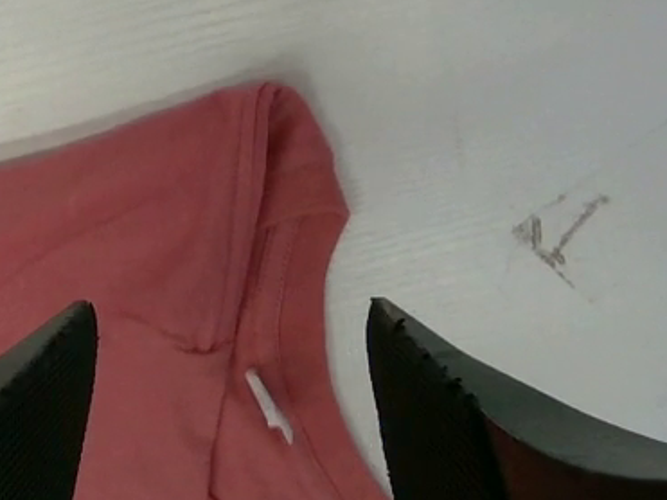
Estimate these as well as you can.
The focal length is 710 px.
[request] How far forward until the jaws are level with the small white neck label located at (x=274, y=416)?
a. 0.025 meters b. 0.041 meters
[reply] b. 0.041 meters
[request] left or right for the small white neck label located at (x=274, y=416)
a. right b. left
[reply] a. right
